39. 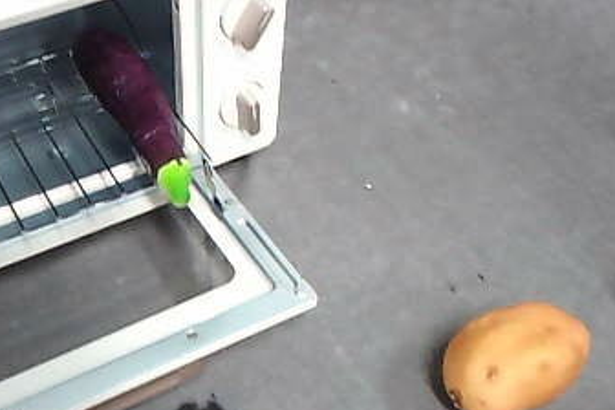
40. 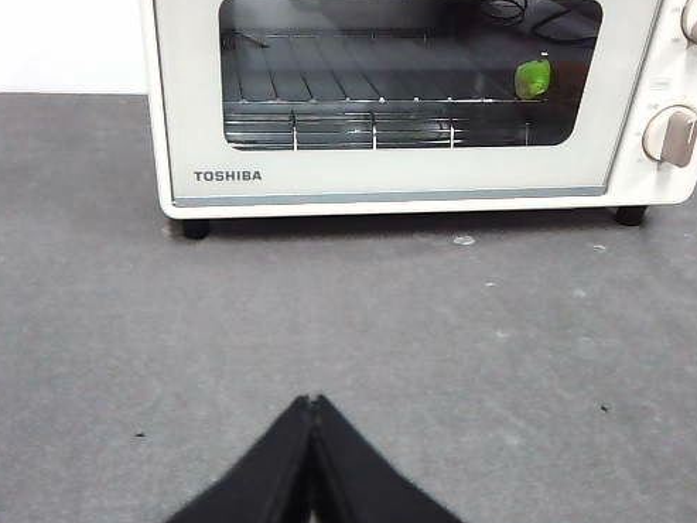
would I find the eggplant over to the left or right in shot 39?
left
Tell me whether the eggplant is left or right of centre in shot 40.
right
